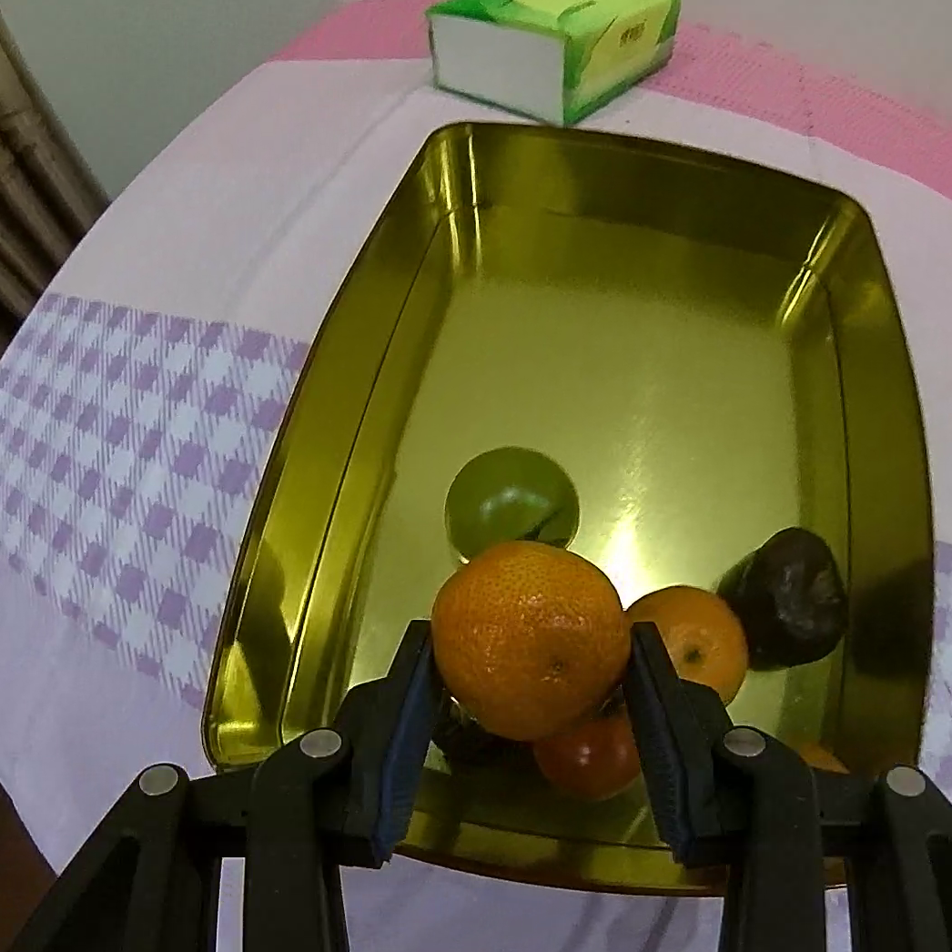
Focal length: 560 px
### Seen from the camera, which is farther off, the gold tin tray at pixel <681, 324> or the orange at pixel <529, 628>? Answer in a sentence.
The gold tin tray, it's more distant.

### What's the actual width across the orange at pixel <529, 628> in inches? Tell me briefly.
Around 1.5 inches across.

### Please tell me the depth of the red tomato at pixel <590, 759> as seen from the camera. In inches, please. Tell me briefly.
5.0 inches.

